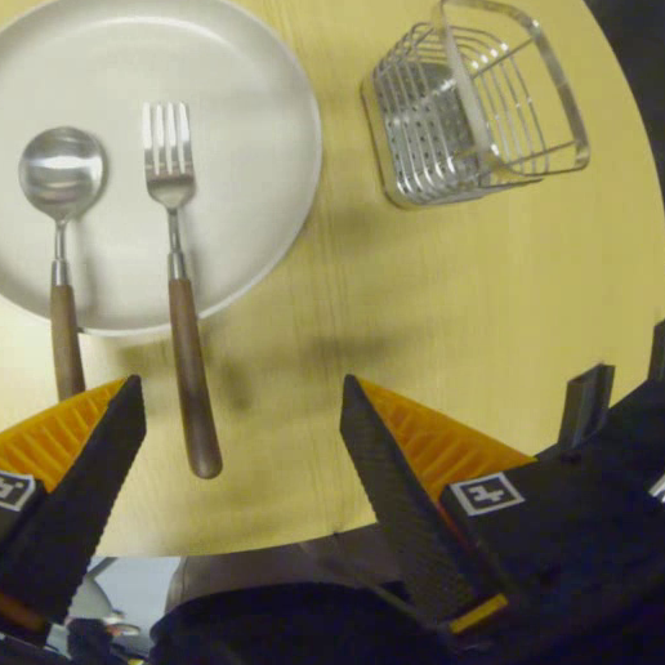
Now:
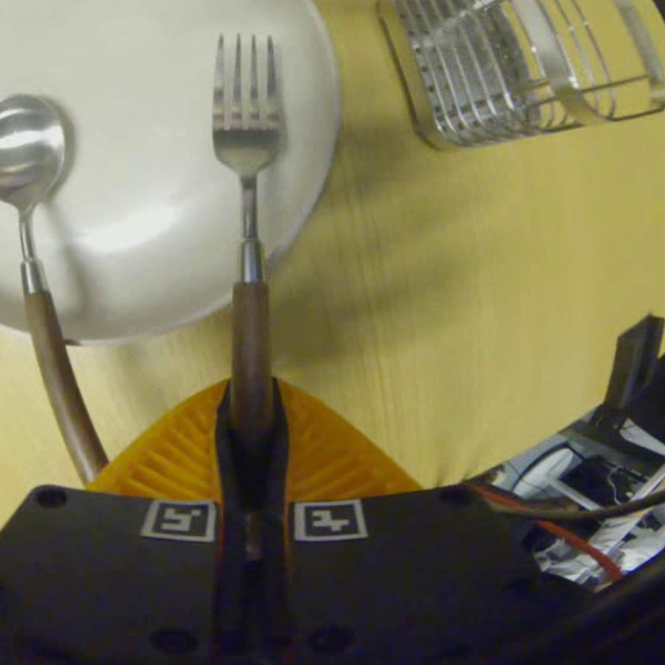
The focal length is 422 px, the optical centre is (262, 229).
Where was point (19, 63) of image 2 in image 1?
[67, 100]
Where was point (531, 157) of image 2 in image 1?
[486, 217]
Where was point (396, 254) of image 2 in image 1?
[358, 290]
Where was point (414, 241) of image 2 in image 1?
[375, 281]
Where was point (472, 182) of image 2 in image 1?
[429, 235]
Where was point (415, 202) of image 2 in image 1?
[378, 249]
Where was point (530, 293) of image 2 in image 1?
[479, 334]
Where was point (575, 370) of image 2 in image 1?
[524, 410]
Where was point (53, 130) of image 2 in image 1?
[94, 160]
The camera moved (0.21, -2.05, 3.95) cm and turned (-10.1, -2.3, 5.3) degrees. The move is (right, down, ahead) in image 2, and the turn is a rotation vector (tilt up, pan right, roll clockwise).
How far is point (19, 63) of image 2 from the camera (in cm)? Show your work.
In image 1: (67, 100)
Lens distortion: too large to triangulate
Depth by eye ≈ 15.3 cm
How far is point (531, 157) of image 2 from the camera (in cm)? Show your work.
In image 1: (486, 217)
Lens distortion: too large to triangulate
Depth by eye ≈ 20.5 cm
